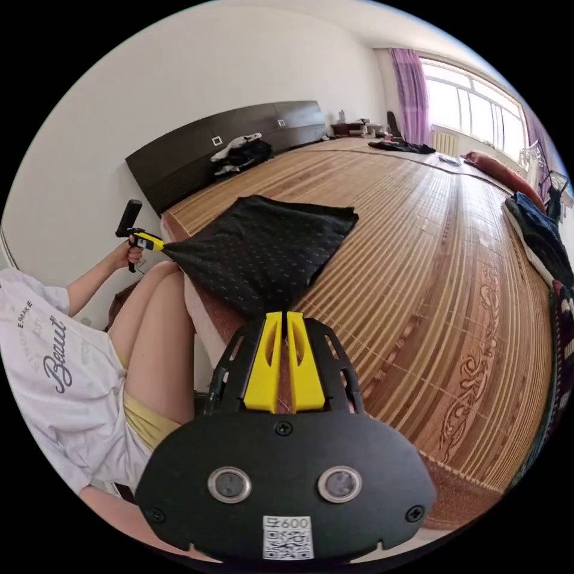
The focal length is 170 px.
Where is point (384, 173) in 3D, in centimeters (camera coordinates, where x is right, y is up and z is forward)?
(40.9, 48.9, 51.1)

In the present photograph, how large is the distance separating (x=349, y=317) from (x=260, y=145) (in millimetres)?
1345

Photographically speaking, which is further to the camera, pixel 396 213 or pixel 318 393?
pixel 396 213

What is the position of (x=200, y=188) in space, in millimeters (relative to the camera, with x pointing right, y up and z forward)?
(-749, 943, 1235)

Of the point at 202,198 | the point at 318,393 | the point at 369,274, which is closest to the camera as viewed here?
the point at 318,393

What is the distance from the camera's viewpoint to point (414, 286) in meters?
0.223

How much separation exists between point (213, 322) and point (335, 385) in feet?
0.895

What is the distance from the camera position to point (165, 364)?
0.313m

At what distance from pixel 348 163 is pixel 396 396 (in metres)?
0.937

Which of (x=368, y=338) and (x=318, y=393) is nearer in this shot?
(x=318, y=393)

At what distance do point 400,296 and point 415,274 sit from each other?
0.061 meters

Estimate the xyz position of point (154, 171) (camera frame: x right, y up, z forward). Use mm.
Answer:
(-1057, 999, 907)

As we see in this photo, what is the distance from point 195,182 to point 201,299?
56.30 inches

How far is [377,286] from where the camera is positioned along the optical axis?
0.793ft

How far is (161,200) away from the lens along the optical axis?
1086 mm

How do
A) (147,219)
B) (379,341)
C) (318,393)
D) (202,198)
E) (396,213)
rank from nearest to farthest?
(318,393) → (379,341) → (396,213) → (202,198) → (147,219)

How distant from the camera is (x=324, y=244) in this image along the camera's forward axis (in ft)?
1.036

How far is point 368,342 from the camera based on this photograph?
0.650 feet

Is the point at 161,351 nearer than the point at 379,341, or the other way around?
the point at 379,341

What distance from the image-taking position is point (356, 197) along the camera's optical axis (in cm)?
42.6

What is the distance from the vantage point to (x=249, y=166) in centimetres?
101.7

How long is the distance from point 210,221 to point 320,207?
421 millimetres

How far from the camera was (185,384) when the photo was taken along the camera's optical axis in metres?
0.327
